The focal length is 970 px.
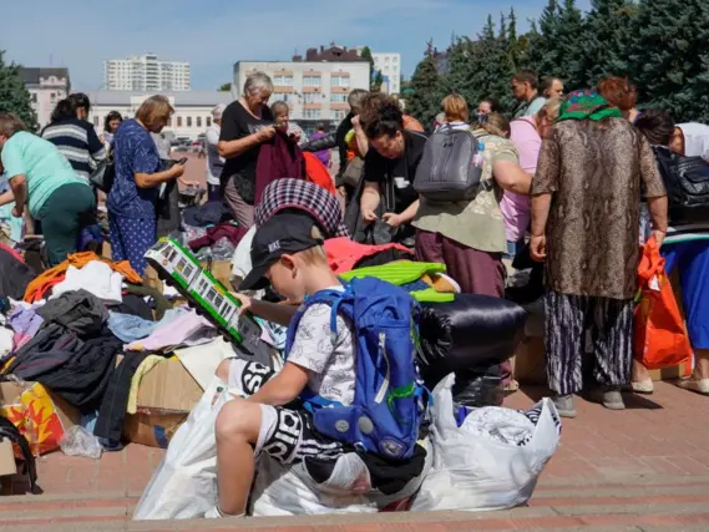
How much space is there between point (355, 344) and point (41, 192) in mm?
4805

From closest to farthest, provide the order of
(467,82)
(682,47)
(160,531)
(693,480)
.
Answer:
1. (160,531)
2. (693,480)
3. (682,47)
4. (467,82)

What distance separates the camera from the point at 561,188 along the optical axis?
572cm

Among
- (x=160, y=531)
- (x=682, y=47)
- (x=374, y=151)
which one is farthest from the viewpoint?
(x=682, y=47)

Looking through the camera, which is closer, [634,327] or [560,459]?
[560,459]

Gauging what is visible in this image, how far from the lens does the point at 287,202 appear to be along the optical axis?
4.33m

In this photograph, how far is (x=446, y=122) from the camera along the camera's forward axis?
7027 mm

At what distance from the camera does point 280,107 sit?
10476 mm

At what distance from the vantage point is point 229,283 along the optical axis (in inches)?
290

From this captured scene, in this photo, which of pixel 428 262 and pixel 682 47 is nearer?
pixel 428 262

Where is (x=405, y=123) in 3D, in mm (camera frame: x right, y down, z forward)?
(417, -1160, 7962)

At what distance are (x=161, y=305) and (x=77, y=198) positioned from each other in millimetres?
1424

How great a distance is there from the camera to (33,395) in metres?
5.01

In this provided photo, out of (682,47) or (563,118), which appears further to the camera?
(682,47)

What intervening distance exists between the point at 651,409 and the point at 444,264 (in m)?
1.64

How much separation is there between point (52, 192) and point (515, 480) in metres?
5.06

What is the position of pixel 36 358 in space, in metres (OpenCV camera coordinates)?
(-1.72, 0.50, 5.24)

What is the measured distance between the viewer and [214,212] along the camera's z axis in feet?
32.0

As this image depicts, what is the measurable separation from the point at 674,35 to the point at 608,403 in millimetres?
27966

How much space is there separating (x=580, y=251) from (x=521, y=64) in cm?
3821

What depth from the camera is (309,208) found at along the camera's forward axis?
14.1 ft

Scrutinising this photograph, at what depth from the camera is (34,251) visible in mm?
8922

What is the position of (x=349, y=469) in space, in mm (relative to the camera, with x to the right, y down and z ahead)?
(-18, 751, 3604)
